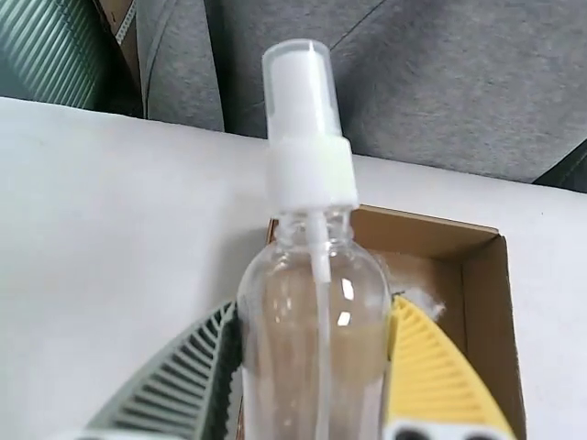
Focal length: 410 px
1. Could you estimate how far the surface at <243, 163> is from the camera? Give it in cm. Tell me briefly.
The depth of the surface at <243, 163> is 32.4 cm.
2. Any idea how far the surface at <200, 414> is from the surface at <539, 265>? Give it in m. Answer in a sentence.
The actual distance between the surface at <200, 414> and the surface at <539, 265> is close to 0.308 m.
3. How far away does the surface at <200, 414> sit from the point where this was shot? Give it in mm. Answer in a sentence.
Looking through the camera, the surface at <200, 414> is about 80 mm away.
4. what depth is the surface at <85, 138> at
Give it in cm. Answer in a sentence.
From where the picture was taken, the surface at <85, 138> is about 31.6 cm away.
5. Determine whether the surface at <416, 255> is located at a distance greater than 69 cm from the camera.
No
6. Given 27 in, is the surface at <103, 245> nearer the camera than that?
Yes
